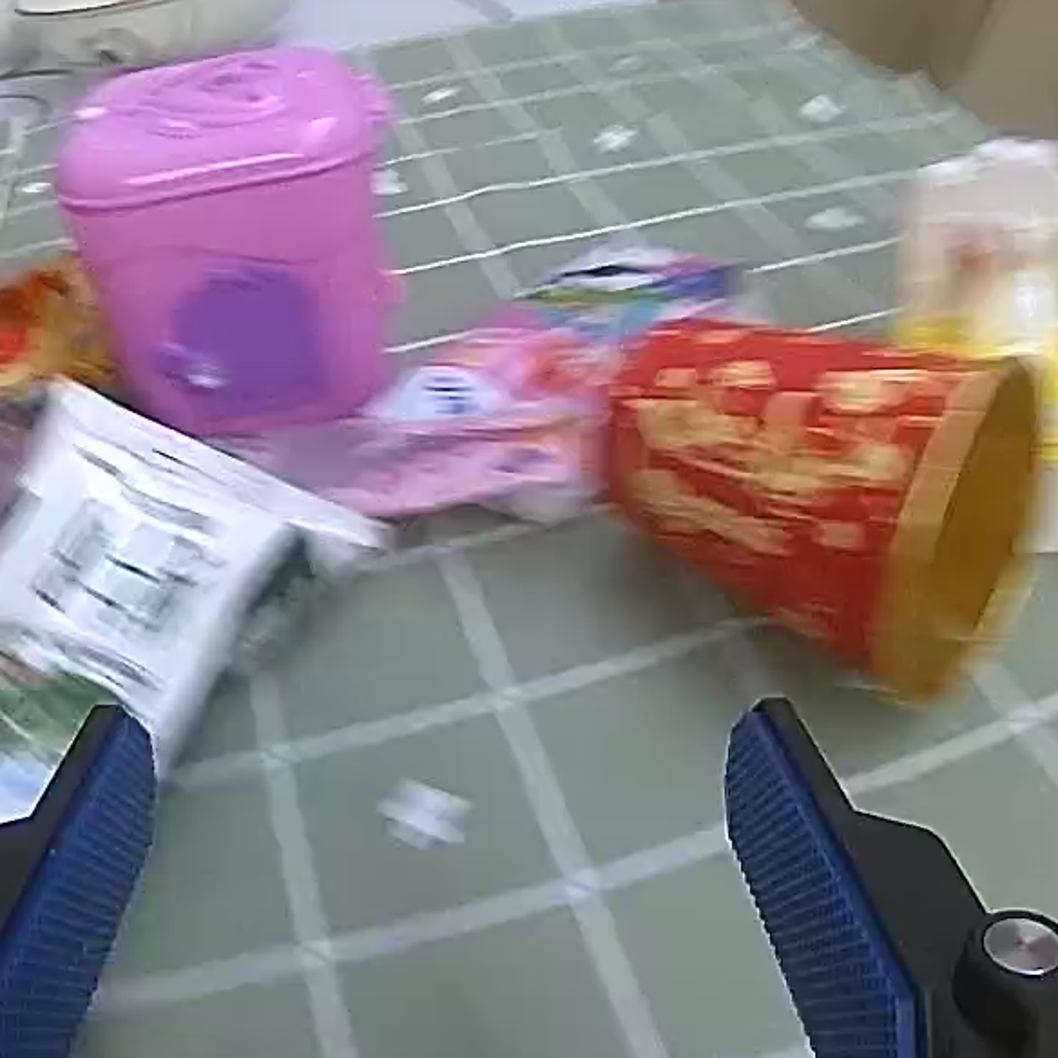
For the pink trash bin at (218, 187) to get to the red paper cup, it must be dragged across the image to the right.
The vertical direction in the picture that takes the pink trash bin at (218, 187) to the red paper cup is down.
